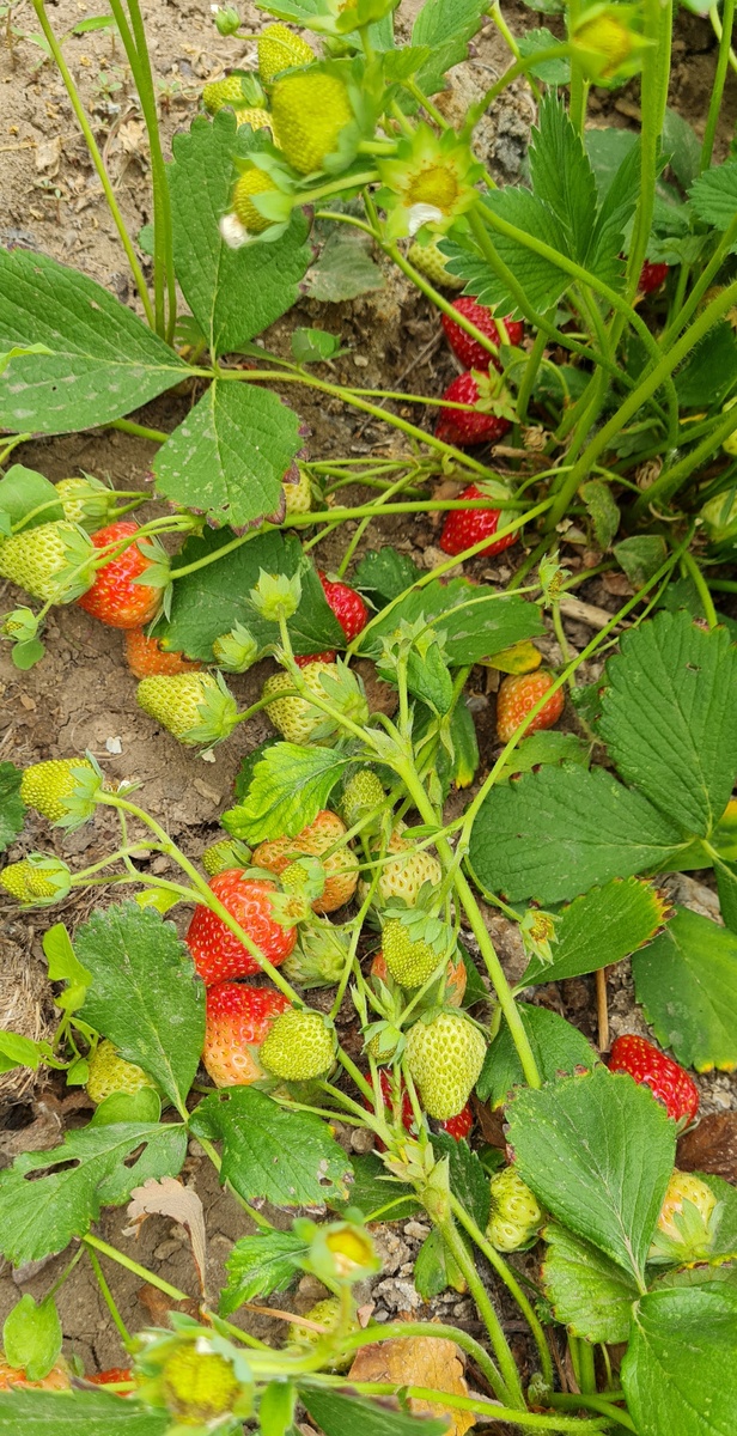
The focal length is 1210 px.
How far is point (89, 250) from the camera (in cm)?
43.8
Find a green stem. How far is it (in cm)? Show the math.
Pixel: (509, 1285)
Opposite edges: (451, 1193), (552, 1385)
Size in pixels = sqrt((552 - 451)**2 + (1385 - 1193)**2) = 217 px
Physical size ~ 6.0 cm
Distance = focal length * physical size / size in pixels = 1210 * 6.0 / 217 = 33.5 cm
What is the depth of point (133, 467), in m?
0.431
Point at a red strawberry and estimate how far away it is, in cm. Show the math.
Pixel: (251, 920)
Opposite edges: (208, 985), (259, 878)
Size in pixels = sqrt((259 - 208)**2 + (985 - 878)**2) = 119 px
Physical size ~ 3.6 cm
Distance = focal length * physical size / size in pixels = 1210 * 3.6 / 119 = 36.6 cm
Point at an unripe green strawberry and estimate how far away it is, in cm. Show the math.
Pixel: (444, 1062)
Opposite edges: (443, 1120), (445, 1012)
Size in pixels = sqrt((445 - 443)**2 + (1120 - 1012)**2) = 108 px
Physical size ~ 3.0 cm
Distance = focal length * physical size / size in pixels = 1210 * 3.0 / 108 = 33.6 cm
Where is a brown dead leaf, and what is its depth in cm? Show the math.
Pixel: (172, 1208)
Opposite edges: (142, 1185), (206, 1249)
Size in pixels = sqrt((206 - 142)**2 + (1249 - 1185)**2) = 91 px
Physical size ~ 2.6 cm
Distance = focal length * physical size / size in pixels = 1210 * 2.6 / 91 = 34.6 cm
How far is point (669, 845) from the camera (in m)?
0.395
